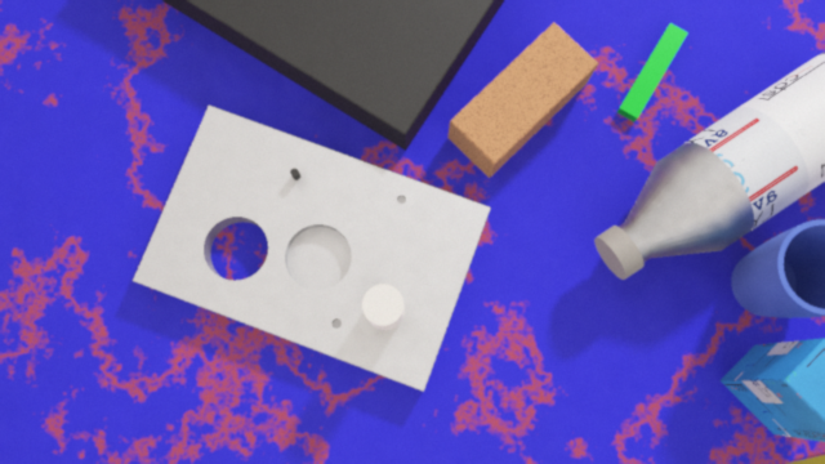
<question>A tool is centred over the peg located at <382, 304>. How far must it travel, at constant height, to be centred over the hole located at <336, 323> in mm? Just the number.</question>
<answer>30</answer>
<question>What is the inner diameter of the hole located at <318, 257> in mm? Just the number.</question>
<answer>41</answer>
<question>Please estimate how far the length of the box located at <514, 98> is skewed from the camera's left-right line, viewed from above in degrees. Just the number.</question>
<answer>44</answer>
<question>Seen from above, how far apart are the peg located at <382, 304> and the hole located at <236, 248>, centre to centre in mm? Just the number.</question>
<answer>100</answer>
